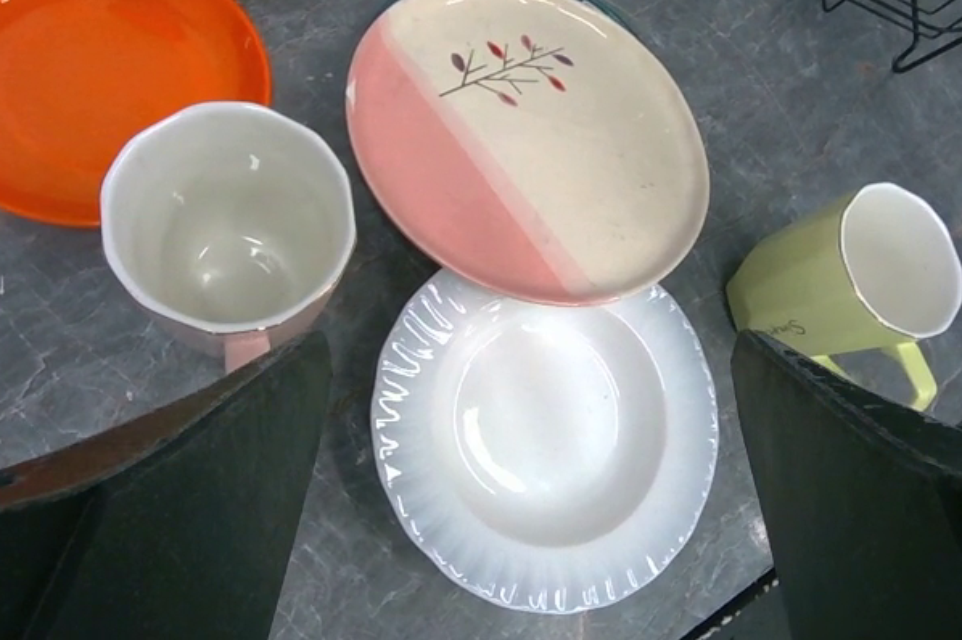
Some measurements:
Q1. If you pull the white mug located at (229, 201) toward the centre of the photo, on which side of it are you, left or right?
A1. right

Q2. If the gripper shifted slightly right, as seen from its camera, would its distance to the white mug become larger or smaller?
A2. larger

